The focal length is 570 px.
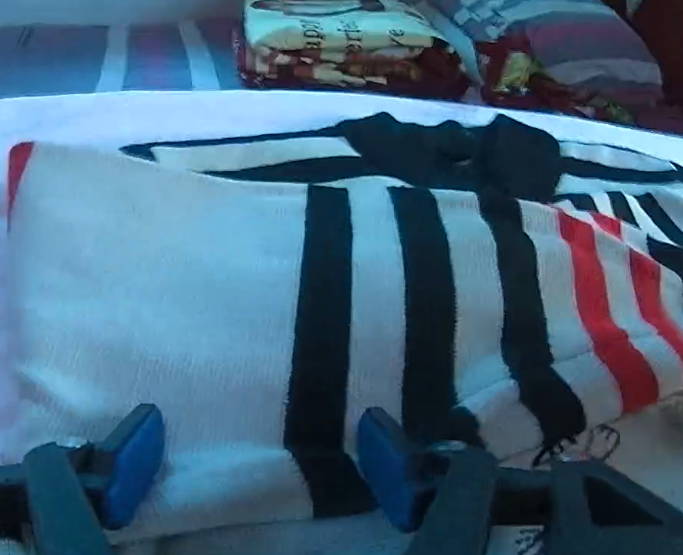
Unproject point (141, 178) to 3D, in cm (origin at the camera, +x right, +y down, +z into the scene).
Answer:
(-8.3, -4.2, 22.3)

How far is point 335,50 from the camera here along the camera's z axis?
1.11 m

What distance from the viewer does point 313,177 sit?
10.86 inches

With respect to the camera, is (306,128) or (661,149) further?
(661,149)

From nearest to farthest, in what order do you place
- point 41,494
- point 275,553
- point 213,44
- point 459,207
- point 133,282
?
point 41,494 < point 275,553 < point 133,282 < point 459,207 < point 213,44

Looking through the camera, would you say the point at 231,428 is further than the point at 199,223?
No

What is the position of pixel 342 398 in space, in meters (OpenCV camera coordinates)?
(0.001, 0.036, 0.168)

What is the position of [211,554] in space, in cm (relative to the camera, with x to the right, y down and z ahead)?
(-3.2, 7.2, 13.1)

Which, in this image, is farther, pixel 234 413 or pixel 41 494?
pixel 234 413

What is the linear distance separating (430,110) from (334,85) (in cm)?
81.8

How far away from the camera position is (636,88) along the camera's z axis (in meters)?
1.26

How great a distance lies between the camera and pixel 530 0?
1.29 metres

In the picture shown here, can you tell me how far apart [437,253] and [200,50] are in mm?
1271

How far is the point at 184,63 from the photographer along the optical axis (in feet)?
3.96

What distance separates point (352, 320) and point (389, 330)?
0.01 metres

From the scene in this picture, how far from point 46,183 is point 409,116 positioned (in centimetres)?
24.1

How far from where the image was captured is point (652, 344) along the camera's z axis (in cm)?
19.4

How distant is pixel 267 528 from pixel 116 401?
0.06 meters

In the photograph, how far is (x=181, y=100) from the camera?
34.7 cm

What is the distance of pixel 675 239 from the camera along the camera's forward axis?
0.30 meters

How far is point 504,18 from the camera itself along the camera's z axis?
129.3cm

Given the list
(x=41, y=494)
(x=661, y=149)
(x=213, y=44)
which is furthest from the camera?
(x=213, y=44)

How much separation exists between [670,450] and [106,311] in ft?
0.68
